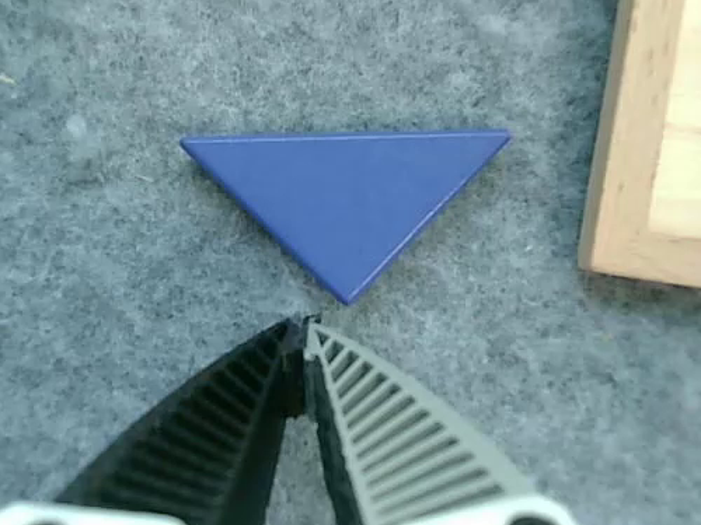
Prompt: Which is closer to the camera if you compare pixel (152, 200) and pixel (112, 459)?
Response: pixel (112, 459)

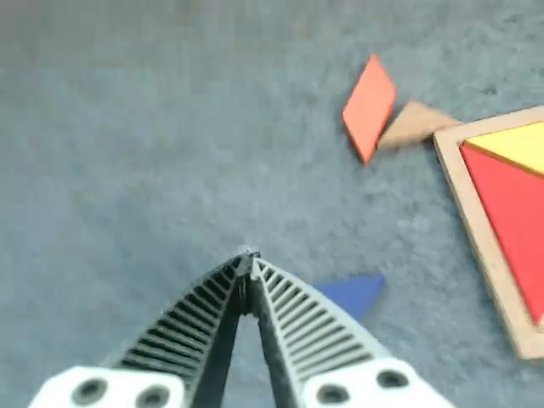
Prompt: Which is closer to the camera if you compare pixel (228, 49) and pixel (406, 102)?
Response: pixel (406, 102)

